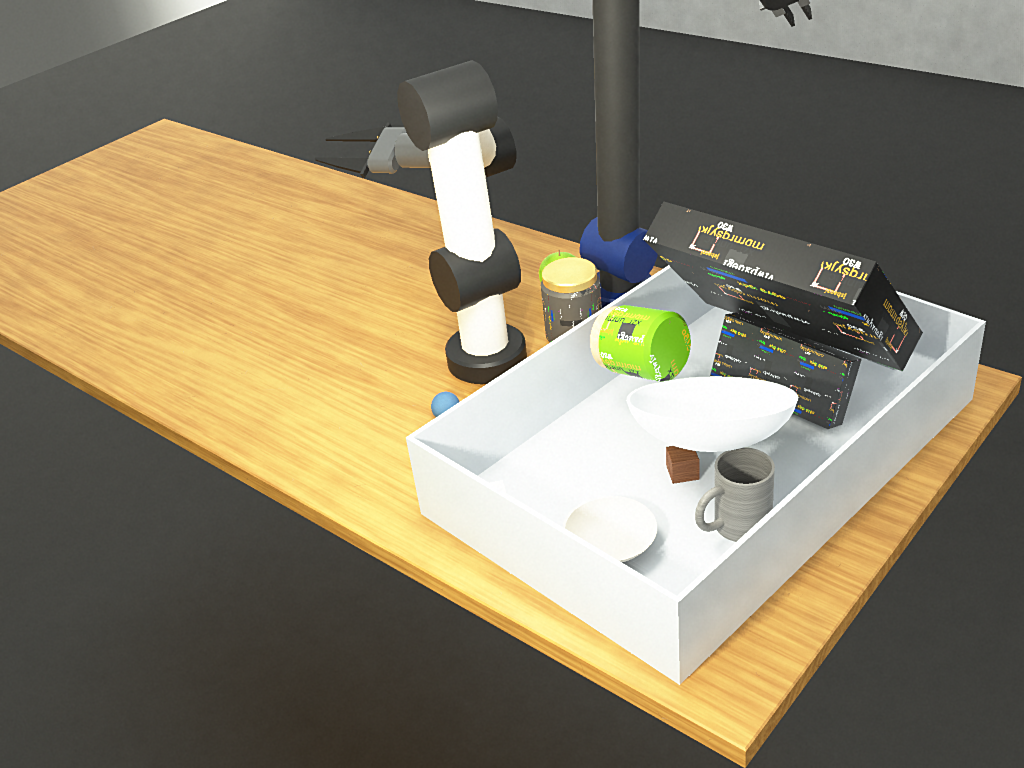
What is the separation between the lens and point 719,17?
4.643 metres

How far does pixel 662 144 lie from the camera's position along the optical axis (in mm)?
3919

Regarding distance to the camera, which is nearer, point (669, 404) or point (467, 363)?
point (669, 404)

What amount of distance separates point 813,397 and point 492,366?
0.435 meters

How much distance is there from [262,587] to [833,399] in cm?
139.6

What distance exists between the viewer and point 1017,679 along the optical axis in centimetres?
198.4

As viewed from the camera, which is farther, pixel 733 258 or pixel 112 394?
pixel 112 394

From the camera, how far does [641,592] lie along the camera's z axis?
1100 mm

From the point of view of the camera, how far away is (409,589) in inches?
91.00

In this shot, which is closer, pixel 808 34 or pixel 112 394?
pixel 112 394

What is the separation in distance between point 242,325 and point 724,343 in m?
0.766

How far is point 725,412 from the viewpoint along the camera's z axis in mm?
1369

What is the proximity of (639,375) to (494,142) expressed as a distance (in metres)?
0.529

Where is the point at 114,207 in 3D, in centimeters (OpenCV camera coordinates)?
(-77.3, -34.3, 218.7)

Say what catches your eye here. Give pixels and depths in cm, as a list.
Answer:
- bowl (712, 406): 137.8 cm
- ball (443, 403): 149.9 cm

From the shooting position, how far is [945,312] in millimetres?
1407

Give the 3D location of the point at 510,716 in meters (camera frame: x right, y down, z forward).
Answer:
(-0.003, 0.600, 2.030)

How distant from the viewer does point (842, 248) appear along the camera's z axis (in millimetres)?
3230
